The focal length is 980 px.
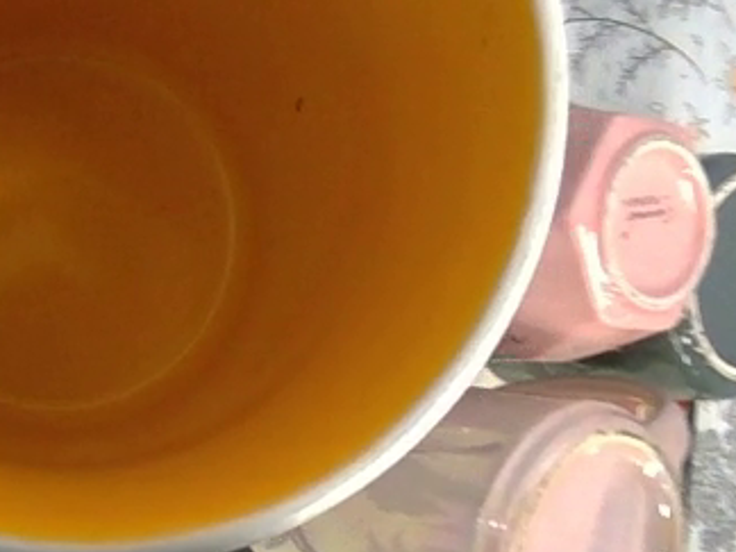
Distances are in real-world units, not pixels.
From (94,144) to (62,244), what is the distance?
1.7 cm

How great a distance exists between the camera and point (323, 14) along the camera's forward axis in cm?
12.5

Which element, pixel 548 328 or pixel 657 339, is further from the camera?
pixel 657 339

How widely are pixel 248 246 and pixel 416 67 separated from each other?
0.173 ft

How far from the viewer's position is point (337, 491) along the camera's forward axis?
8.5cm

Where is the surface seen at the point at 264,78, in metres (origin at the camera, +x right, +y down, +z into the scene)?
(-0.015, -0.028, 0.141)

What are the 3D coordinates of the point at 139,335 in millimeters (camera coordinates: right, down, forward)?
(-36, 9, 153)

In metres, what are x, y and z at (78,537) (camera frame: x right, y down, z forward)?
(-0.024, 0.022, 0.078)

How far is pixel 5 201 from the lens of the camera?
14.9 centimetres

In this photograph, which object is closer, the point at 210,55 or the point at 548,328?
the point at 210,55

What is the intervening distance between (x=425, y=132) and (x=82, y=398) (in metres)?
0.072

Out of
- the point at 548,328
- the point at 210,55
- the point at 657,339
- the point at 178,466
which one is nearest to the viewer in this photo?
the point at 178,466

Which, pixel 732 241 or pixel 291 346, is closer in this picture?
pixel 291 346

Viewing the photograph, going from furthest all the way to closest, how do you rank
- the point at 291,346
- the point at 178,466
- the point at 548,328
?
1. the point at 548,328
2. the point at 291,346
3. the point at 178,466

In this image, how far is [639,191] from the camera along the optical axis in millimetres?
292

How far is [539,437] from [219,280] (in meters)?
0.128

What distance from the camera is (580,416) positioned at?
269 mm

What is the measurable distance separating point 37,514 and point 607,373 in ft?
1.019

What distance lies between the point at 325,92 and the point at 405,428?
5.7 centimetres

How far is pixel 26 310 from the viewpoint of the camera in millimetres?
148

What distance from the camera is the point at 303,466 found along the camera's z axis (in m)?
0.088

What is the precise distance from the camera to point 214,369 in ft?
0.469

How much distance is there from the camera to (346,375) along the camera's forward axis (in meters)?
0.103
